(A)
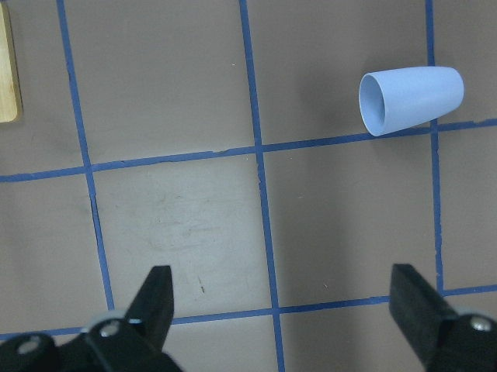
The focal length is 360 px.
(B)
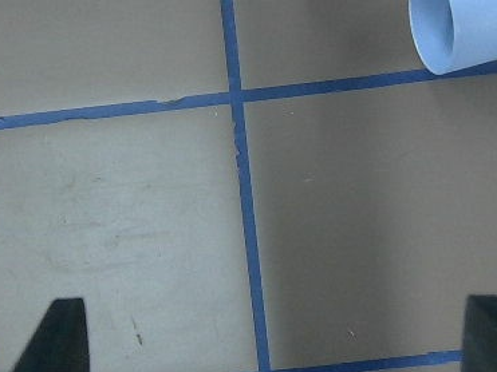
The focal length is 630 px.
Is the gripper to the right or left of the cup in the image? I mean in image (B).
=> left
